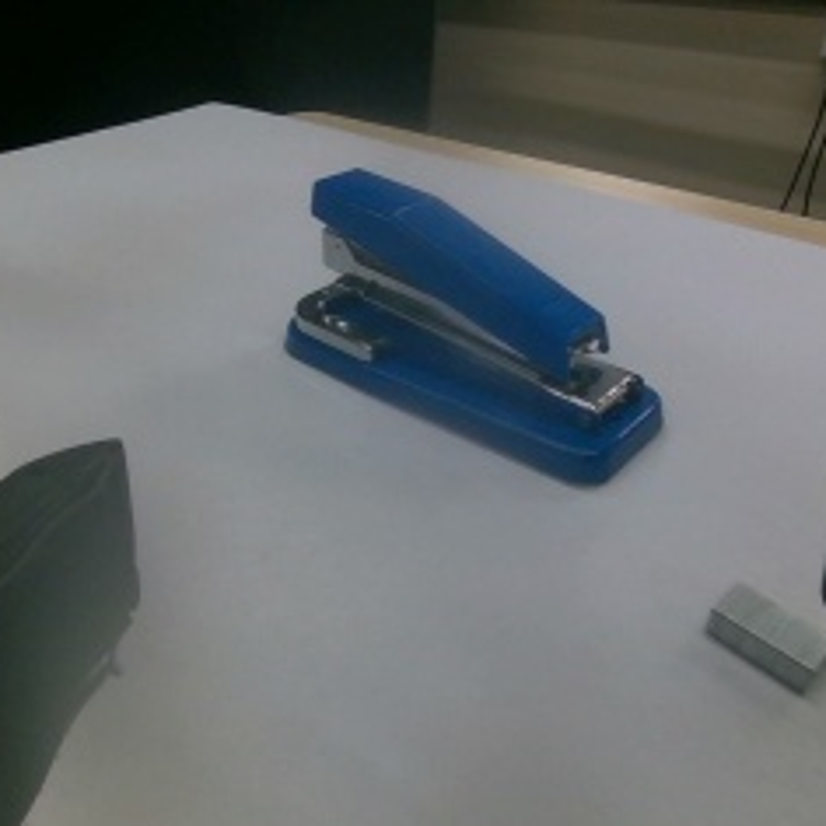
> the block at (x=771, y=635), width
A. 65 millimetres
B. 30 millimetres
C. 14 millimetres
C. 14 millimetres
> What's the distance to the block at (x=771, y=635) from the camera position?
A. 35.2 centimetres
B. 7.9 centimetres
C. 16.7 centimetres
C. 16.7 centimetres
